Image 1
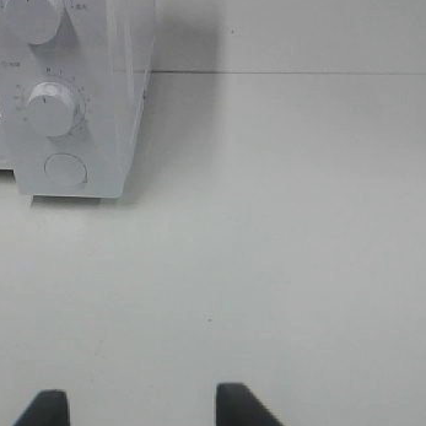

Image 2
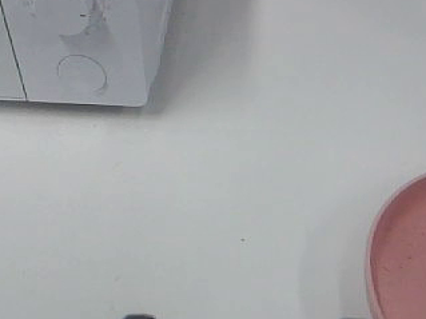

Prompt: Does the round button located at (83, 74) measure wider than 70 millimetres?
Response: Nope.

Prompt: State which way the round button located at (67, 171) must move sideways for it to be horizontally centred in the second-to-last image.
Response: right

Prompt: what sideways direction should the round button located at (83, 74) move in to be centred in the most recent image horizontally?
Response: right

